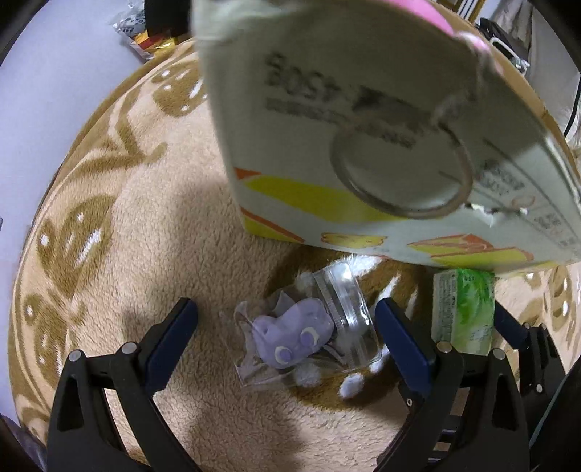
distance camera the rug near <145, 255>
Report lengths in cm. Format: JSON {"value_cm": 11.3}
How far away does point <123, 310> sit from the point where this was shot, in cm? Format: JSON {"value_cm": 10.2}
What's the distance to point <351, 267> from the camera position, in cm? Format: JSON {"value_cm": 11.9}
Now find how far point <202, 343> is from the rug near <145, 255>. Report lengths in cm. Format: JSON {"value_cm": 6.1}
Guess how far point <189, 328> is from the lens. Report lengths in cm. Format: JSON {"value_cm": 9.4}
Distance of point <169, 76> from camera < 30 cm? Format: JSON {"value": true}
